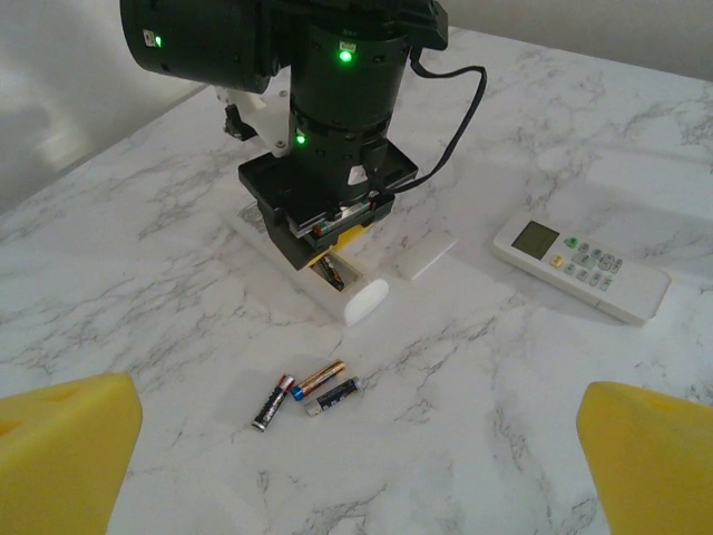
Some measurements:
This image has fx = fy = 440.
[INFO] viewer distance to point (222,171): 0.488 meters
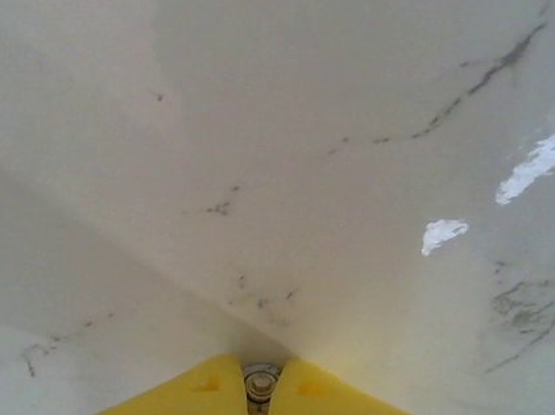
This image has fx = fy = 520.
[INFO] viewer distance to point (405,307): 0.084 meters
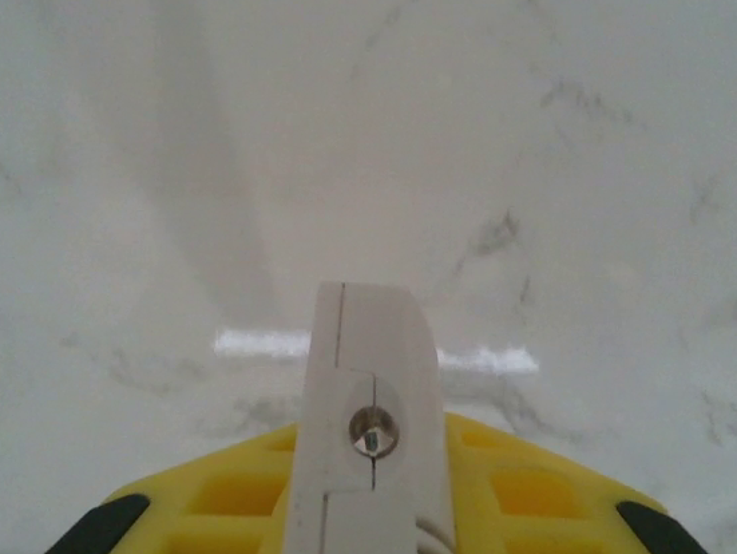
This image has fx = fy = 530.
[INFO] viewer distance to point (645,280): 0.147 meters
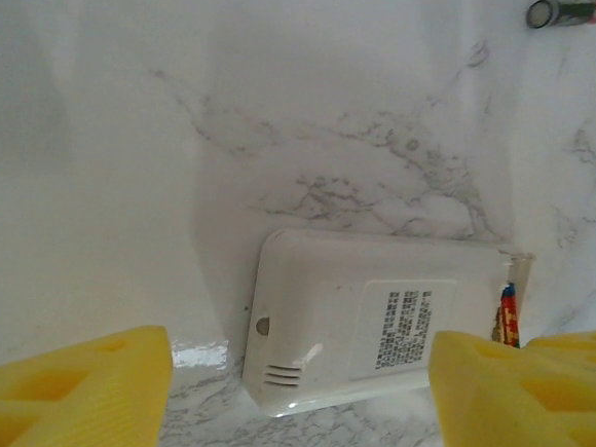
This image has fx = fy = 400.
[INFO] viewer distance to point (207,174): 0.105 meters
